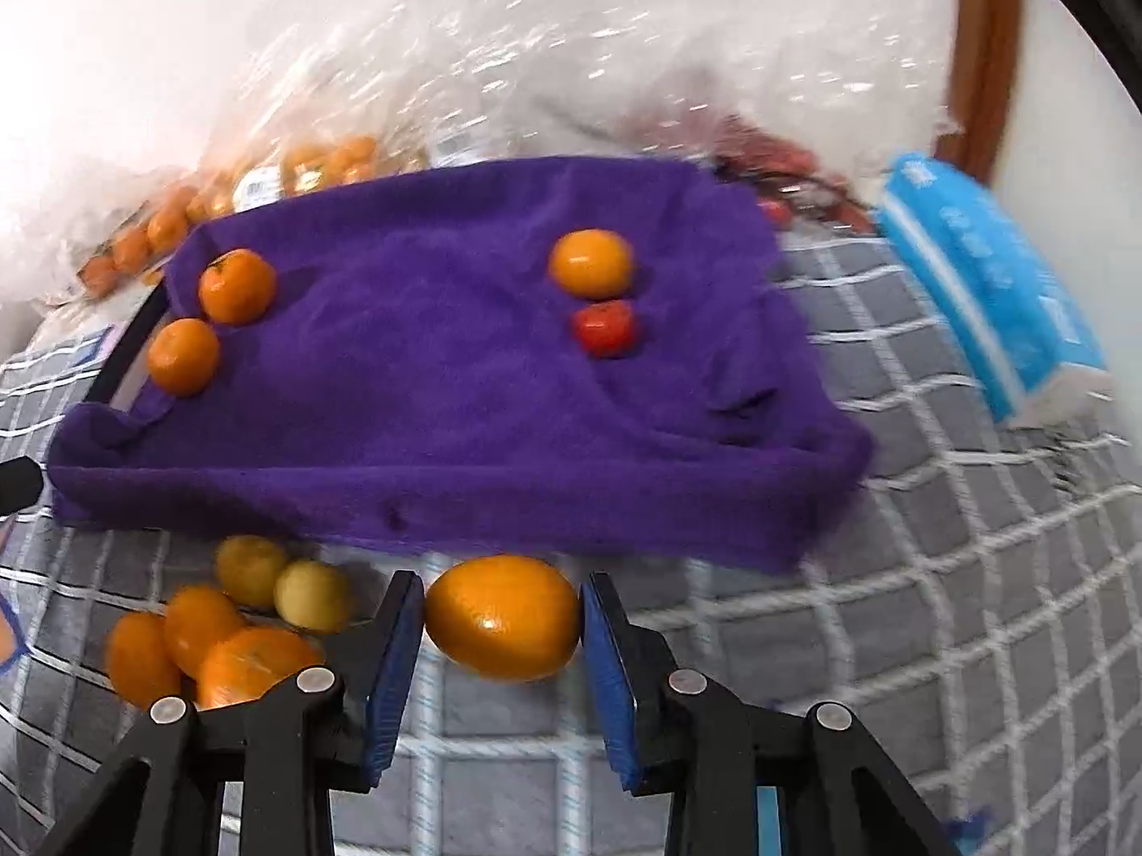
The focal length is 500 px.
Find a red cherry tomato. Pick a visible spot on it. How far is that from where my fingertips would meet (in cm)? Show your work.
Where the fingertips would meet: at (506, 597), depth ≈ 12.9 cm
Red cherry tomato: at (603, 326), depth ≈ 18.4 cm
Forward = object depth − fingertip depth = 18.4 − 12.9 = 5.5 cm
Right of the fingertips ≈ 3.7 cm
Down from the fingertips ≈ -8.7 cm
Distance = √(forward² + right² + down²) = √(5.5² + 3.7² + (-8.7)²) = 10.9 cm
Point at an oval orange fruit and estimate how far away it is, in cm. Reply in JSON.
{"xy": [503, 616], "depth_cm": 9.9}
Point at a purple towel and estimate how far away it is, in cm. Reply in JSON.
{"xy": [413, 395], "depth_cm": 20.0}
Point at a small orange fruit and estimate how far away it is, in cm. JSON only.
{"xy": [183, 355], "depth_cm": 20.3}
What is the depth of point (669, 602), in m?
0.144
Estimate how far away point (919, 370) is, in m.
0.167
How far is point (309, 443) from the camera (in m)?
0.193
